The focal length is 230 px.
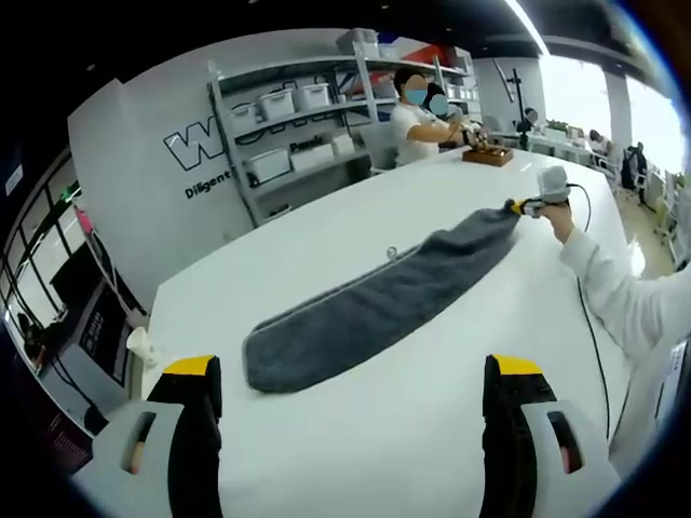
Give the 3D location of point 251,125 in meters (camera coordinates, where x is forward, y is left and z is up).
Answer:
(1.682, 0.890, 1.201)

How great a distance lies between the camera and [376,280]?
0.46 metres

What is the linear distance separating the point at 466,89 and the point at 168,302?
4.95 metres

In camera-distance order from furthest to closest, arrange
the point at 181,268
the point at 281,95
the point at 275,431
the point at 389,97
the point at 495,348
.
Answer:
the point at 389,97
the point at 181,268
the point at 281,95
the point at 495,348
the point at 275,431

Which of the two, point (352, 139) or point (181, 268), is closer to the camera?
point (181, 268)

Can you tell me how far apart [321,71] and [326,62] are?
563 millimetres

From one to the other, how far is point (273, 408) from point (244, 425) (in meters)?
0.06

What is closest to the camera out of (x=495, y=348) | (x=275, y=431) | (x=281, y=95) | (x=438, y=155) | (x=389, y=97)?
(x=275, y=431)

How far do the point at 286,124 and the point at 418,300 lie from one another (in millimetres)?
2626

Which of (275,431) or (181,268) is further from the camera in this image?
(181,268)

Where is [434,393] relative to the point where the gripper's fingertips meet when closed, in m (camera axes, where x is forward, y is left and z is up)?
(0.128, -0.116, -0.130)

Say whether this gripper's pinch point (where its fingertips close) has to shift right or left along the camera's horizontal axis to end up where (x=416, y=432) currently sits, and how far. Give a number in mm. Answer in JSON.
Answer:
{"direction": "right", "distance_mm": 85}

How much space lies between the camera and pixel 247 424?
25.3 cm

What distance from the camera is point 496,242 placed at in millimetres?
462

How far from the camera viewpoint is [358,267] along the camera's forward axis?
0.53m

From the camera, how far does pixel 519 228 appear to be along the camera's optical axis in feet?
1.65

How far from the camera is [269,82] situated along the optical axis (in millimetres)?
1912

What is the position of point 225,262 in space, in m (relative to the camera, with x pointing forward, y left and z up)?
(0.711, 0.430, -0.015)

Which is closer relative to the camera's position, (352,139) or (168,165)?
(168,165)

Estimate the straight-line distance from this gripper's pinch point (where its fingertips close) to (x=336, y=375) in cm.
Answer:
22.5

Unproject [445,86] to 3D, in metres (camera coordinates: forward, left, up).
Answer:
(2.686, -1.552, 2.775)

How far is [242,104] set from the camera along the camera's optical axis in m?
1.86

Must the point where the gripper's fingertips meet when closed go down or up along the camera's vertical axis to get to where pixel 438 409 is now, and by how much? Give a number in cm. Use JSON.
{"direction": "down", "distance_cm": 14.4}

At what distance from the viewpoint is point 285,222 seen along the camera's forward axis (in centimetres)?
86.1

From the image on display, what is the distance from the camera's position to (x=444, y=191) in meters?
0.80

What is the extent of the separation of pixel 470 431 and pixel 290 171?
238.2 cm

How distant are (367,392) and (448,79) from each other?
5.17 metres
